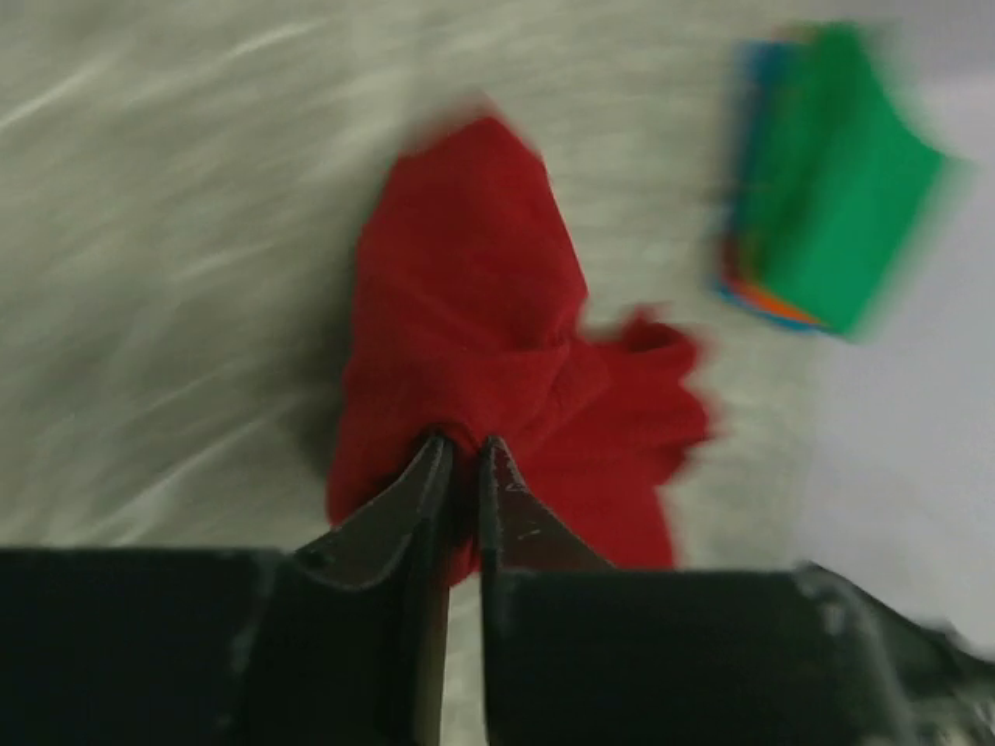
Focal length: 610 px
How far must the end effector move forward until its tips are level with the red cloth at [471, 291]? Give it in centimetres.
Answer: 11.2
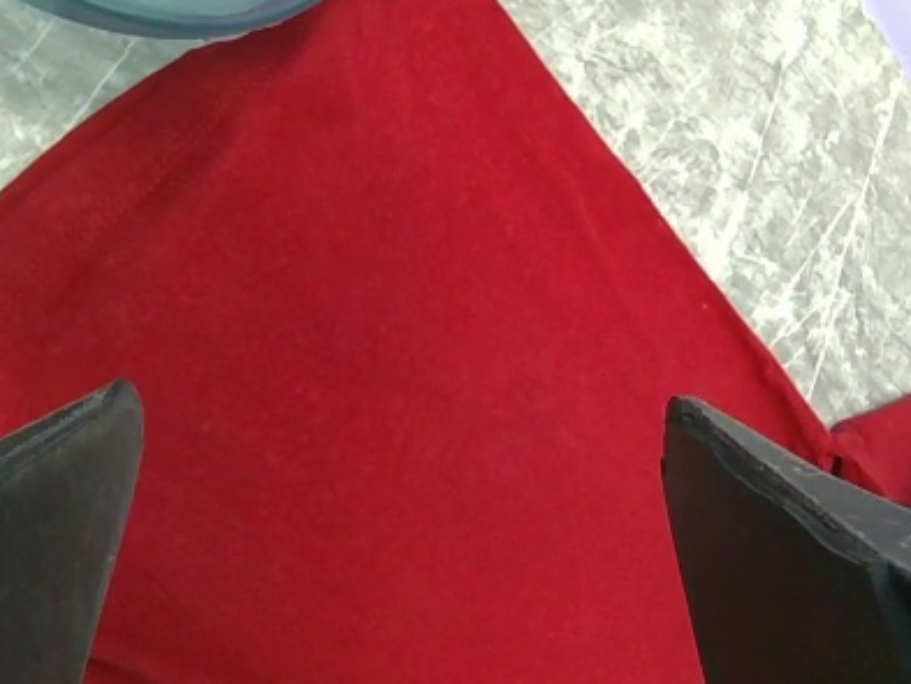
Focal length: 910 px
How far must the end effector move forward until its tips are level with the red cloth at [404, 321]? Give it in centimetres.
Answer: 14.3
